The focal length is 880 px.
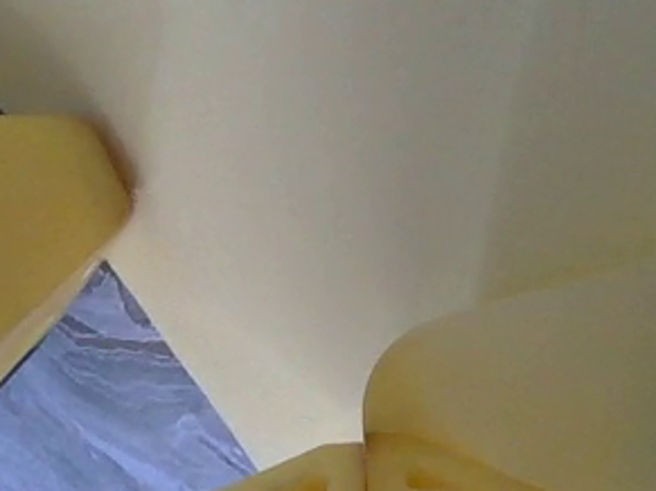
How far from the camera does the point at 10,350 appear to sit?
0.105m

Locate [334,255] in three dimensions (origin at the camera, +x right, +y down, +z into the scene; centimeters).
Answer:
(0.1, 0.1, 9.2)

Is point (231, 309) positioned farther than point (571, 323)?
Yes

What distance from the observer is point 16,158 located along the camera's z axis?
99 mm

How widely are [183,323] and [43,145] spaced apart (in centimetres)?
3.3

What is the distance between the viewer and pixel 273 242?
0.322 ft

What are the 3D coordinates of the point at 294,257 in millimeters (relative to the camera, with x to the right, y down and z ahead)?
(-4, 1, 97)

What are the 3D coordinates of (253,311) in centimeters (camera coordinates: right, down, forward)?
(-0.9, 0.8, 10.9)

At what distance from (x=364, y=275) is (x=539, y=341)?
20 mm

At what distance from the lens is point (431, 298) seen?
0.085 meters

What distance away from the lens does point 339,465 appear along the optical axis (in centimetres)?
8.6

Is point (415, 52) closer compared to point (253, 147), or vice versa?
point (415, 52)

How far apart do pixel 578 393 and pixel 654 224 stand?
0.020 metres

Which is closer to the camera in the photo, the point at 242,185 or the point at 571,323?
the point at 571,323

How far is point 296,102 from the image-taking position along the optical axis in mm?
84

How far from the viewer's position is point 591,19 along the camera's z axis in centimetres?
6.0

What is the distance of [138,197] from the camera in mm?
112

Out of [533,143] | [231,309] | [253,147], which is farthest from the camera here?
[231,309]

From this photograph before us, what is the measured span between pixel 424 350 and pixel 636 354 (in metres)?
0.023

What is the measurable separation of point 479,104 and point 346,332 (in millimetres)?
36

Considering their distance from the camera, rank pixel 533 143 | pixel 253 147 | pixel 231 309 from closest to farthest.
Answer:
pixel 533 143 → pixel 253 147 → pixel 231 309

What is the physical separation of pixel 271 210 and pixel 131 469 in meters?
0.091

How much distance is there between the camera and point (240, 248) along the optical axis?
0.104 m
